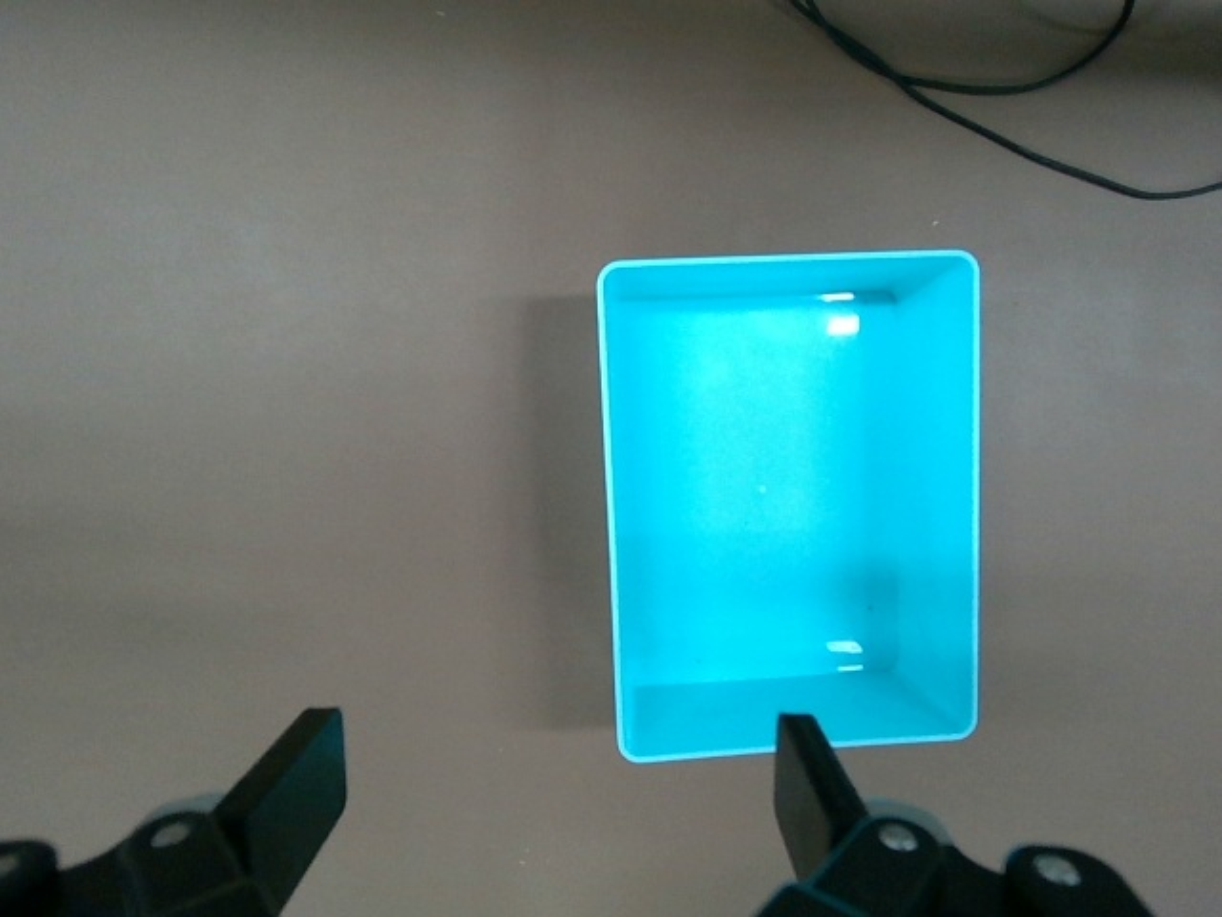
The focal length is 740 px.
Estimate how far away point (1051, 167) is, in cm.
55.5
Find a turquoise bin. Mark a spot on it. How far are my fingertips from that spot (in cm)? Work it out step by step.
Where the fingertips would meet: at (566, 730), depth ≈ 16.4 cm
Turquoise bin: at (791, 396), depth ≈ 56.2 cm
Forward = object depth - fingertip depth = 56.2 - 16.4 = 39.8 cm
Right of the fingertips ≈ 14.4 cm
Down from the fingertips ≈ -10.9 cm
Straight-line distance = √(forward² + right² + down²) = √(39.8² + 14.4² + (-10.9)²) = 43.7 cm
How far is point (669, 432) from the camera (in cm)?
56.0
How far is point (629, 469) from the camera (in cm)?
56.1
